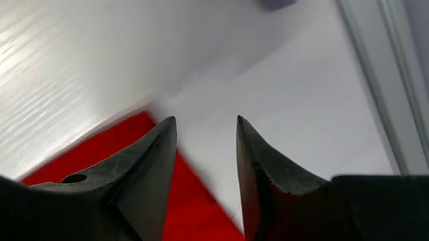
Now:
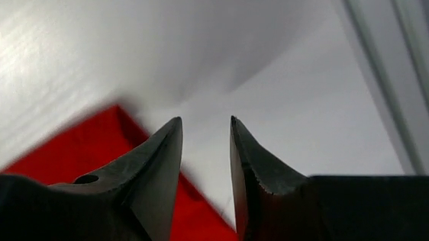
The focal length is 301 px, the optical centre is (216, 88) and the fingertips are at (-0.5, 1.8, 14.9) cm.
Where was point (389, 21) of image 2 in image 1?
[381, 38]
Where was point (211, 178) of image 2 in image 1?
[222, 179]
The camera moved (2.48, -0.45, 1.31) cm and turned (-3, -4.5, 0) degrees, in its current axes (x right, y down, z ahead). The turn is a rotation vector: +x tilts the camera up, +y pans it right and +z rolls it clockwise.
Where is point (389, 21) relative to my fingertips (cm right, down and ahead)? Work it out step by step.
Match in image 1: (381, 38)
Lens distortion: small
With the camera's turn undone = (381, 38) rotated by (3, 4.5, 0) degrees = (415, 19)
Parallax in x = 415 - 389 = 26 px
Pixels from centre = 415 - 216 = 199 px
Depth = (focal length · move right - pixels from centre · move ahead) / parallax = (301 · 2.48 - 199 · 1.31) / 26 = (746.48 - 260.69) / 26 = 485.79 / 26 = 18.7 cm
Right of the camera ≈ 10.9 cm
Down from the camera ≈ -4.2 cm
From the fingertips = (right, down, depth) - fingertips = (10.9, -4.2, 18.7) - (-0.5, 1.8, 14.9) = (11.4, -6.0, 3.8) cm
Between the fingers? no
